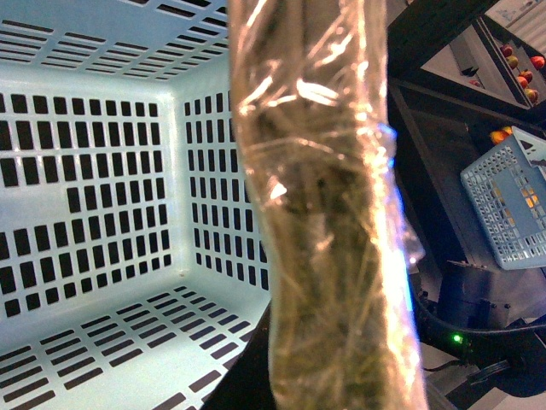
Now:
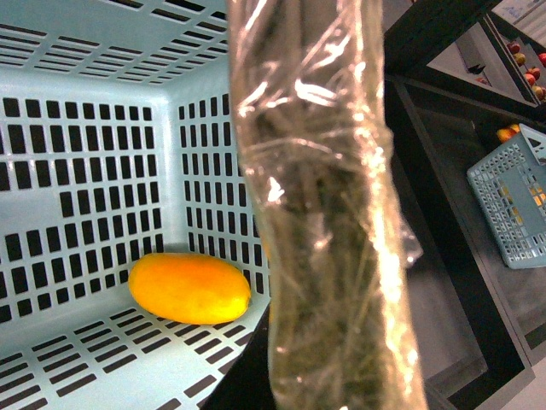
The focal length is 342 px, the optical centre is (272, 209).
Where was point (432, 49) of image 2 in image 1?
[426, 51]
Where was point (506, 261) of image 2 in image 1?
[498, 262]
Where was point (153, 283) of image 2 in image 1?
moved
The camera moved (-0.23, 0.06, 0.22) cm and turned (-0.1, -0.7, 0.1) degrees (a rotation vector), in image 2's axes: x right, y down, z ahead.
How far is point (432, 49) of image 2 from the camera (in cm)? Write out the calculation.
Match in image 1: (426, 51)
Lens distortion: small
Without the rotation = (426, 51) rotated by (0.1, 0.7, -0.1) degrees = (431, 49)
Shift in x = 431 - 432 = -1 px, too small to triangulate
Depth by eye ≈ 87.2 cm
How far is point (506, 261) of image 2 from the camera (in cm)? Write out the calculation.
Match in image 1: (498, 262)
Lens distortion: small
Without the rotation = (498, 262) rotated by (0.1, 0.7, -0.1) degrees = (504, 261)
Shift in x = 504 - 506 = -2 px, too small to triangulate
Depth by eye ≈ 96.2 cm
